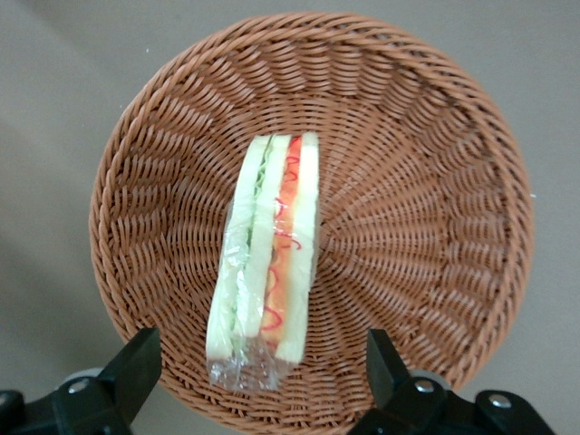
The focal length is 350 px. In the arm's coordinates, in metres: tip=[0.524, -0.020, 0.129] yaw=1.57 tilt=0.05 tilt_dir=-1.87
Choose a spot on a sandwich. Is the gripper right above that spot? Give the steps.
Sandwich: pixel (267, 264)
Spot straight below the gripper: (267, 329)
Error right in the image ~ -0.001 m
Error up in the image ~ 0.026 m
Image right, in the arm's axes = (cos(yaw), sin(yaw)) = (cos(1.57), sin(1.57)) = (0.001, 1.000)
Image up, in the arm's axes = (-sin(yaw), cos(yaw)) = (-1.000, 0.001)
Move = error right * image right + error up * image up = -0.001 * (0.001, 1.000) + 0.026 * (-1.000, 0.001) = (-0.026, -0.001) m
Goal = tip + move = (0.524, -0.020) + (-0.026, -0.001) = (0.498, -0.021) m
Length of the move = sqrt((-0.026)**2 + (-0.001)**2) = 0.026 m
Lined up (within 0.02 m)? 0.026 >= 0.02, so no
